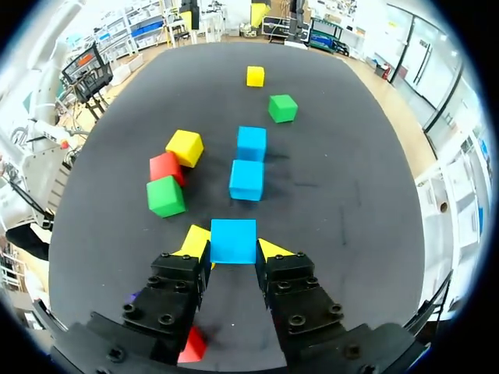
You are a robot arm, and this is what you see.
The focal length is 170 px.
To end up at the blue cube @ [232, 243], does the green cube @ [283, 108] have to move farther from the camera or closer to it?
closer
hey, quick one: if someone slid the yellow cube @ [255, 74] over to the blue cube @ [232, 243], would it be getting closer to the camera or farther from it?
closer
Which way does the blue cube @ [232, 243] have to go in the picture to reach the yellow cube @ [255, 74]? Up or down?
up
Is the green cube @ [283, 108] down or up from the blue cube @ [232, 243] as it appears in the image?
up
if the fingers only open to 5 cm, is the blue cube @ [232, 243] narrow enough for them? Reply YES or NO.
YES
